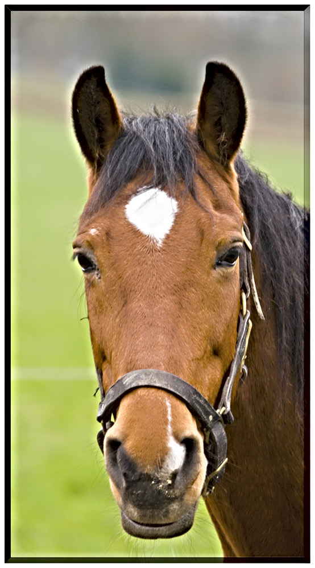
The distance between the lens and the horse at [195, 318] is 1.1 m.
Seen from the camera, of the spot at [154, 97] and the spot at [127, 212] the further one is the spot at [154, 97].
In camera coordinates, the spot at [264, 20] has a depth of 1.4 m.
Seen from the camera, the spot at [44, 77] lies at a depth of 1.5 m.
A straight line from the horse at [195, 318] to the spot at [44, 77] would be 0.7 m long.
